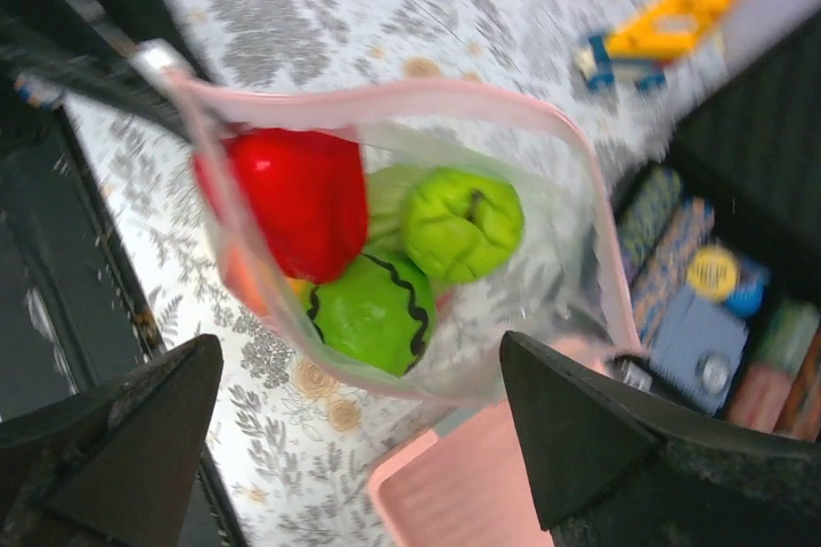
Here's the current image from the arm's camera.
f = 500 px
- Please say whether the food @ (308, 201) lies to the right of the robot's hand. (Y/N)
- N
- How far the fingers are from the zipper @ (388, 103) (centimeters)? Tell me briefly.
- Measured from the fingertips, the zipper @ (388, 103) is 8.5 centimeters away.
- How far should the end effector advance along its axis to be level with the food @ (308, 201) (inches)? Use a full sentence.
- Moving straight along its axis, the tool tip reaches the level of the food @ (308, 201) after 2.9 inches.
